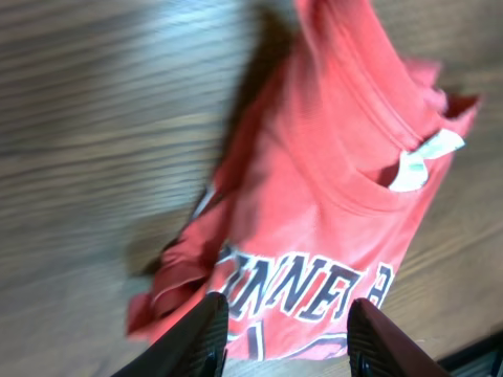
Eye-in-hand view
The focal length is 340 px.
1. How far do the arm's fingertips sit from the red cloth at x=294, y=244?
About 9.8 centimetres straight-line.
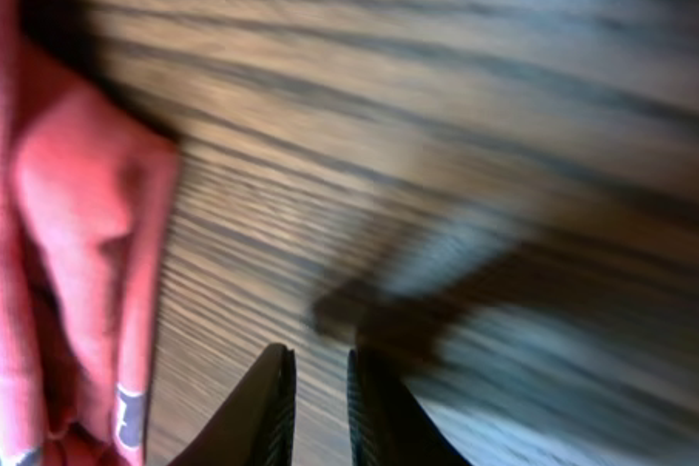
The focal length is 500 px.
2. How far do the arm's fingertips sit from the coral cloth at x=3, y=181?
About 6.9 centimetres straight-line.
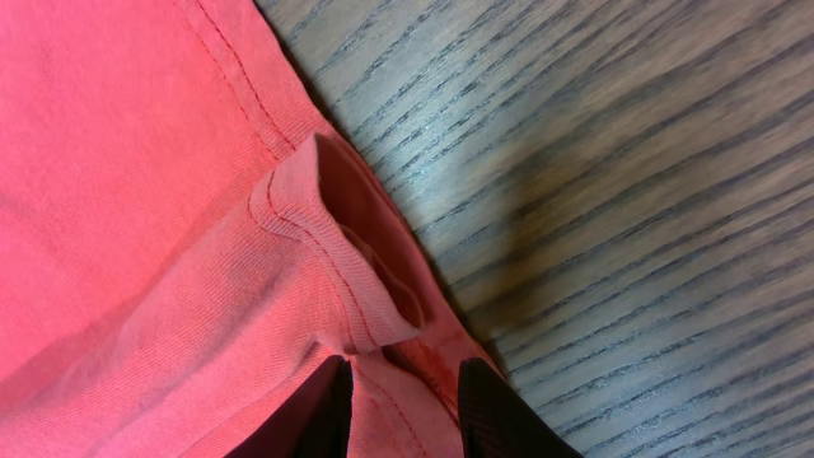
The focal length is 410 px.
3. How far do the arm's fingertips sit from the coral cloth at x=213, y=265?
About 5.4 centimetres straight-line.
